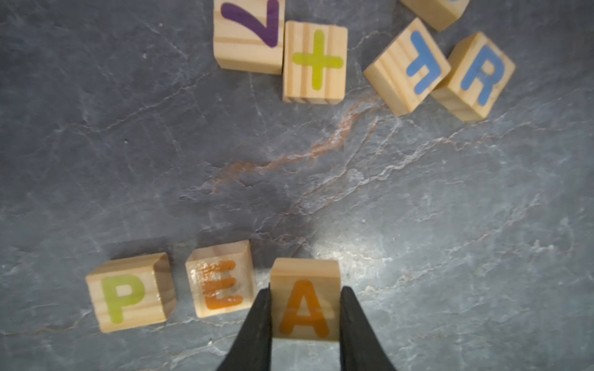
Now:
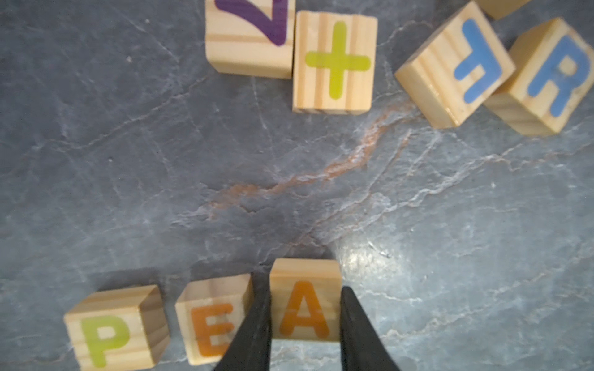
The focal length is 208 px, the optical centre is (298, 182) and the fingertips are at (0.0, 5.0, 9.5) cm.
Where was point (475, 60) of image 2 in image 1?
[421, 61]
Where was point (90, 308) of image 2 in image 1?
[109, 270]
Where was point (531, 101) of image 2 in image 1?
[464, 93]
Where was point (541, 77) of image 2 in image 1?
[470, 75]
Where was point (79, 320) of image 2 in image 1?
[99, 280]
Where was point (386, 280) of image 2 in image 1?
[362, 242]
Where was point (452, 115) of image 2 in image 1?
[406, 104]
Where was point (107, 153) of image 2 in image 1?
[123, 135]
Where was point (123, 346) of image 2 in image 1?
[139, 302]
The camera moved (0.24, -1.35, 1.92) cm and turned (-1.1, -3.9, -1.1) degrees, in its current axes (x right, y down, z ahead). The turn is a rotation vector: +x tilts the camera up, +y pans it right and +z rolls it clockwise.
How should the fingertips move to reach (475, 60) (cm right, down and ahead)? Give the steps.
Match in image 1: (421, 61)
Lens distortion: small
Without the rotation = (421, 61) rotated by (1.1, 3.9, 1.1) degrees = (445, 53)
Parallax in x = 445 − 475 = -30 px
Pixels from centre = 445 − 298 = 147 px
Depth = (focal length × move right − pixels from centre × move ahead) / parallax = (208 × 0.24 − 147 × 1.92) / (-30) = (49.92 − 282.24) / (-30) = -232.32 / (-30) = 7.7 cm
Right of the camera ≈ 6.6 cm
Down from the camera ≈ -4.3 cm
From the fingertips = (right, down, depth) − fingertips = (6.6, -4.3, 7.7) − (0.0, 5.0, 9.5) = (6.6, -9.3, -1.8) cm
Between the fingers? no
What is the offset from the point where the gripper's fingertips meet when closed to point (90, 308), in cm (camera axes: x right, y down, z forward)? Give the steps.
Match in image 1: (109, 270)
Lens distortion: small
Without the rotation = (109, 270) rotated by (1.1, 3.9, 1.1) degrees = (133, 257)
Parallax in y = 257 − 308 = -51 px
Pixels from centre = 257 − 182 = 75 px
Depth = (focal length × move down − pixels from centre × move ahead) / parallax = (208 × (-1.35) − 75 × 1.92) / (-51) = (-280.8 − 144) / (-51) = -424.8 / (-51) = 8.3 cm
Right of the camera ≈ -8.3 cm
Down from the camera ≈ 4.7 cm
From the fingertips = (right, down, depth) − fingertips = (-8.3, 4.7, 8.3) − (0.0, 5.0, 9.5) = (-8.3, -0.3, -1.2) cm
Between the fingers? no
